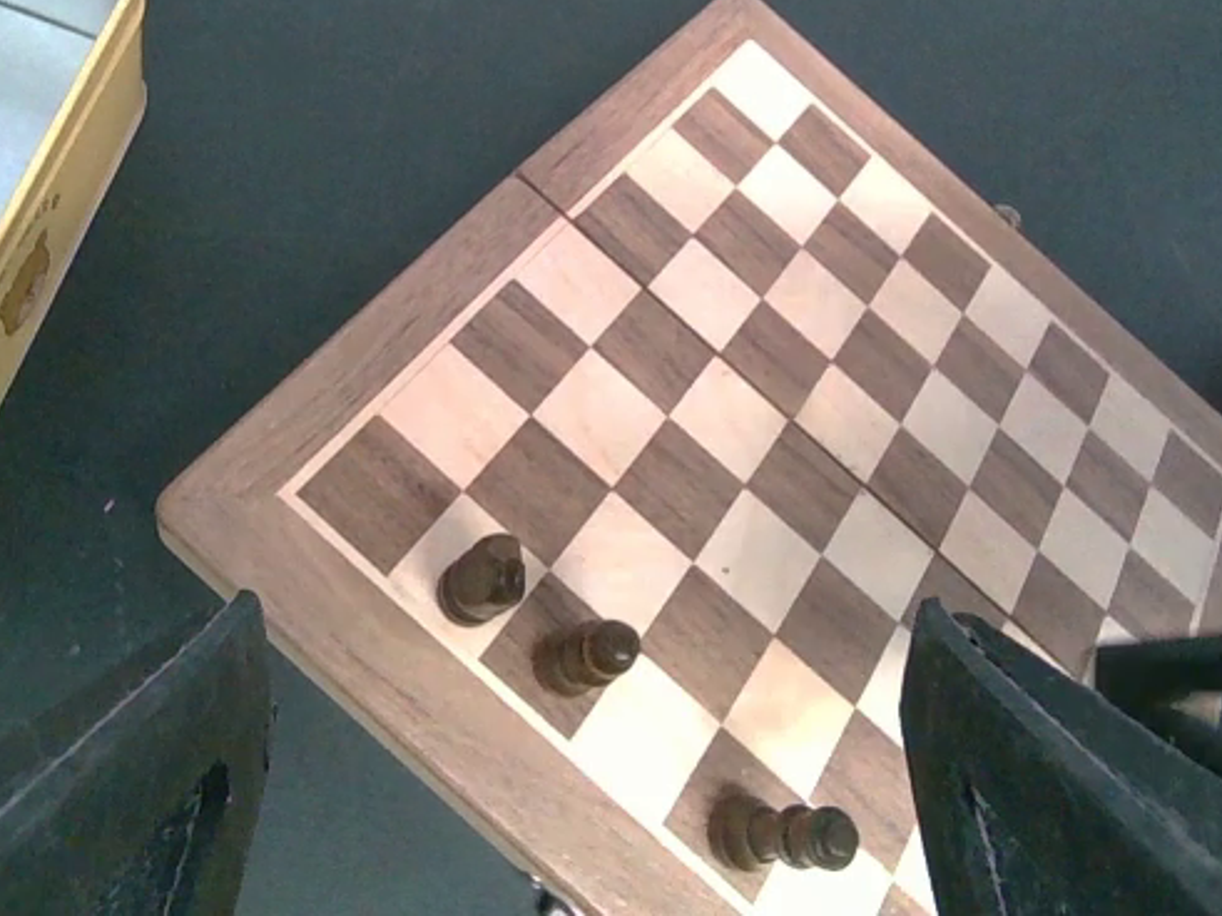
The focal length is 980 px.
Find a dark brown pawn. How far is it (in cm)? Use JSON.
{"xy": [591, 655], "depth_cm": 21.8}
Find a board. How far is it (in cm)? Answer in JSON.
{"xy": [767, 392], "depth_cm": 30.4}
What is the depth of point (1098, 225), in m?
0.439
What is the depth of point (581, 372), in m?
0.284
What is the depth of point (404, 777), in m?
0.246
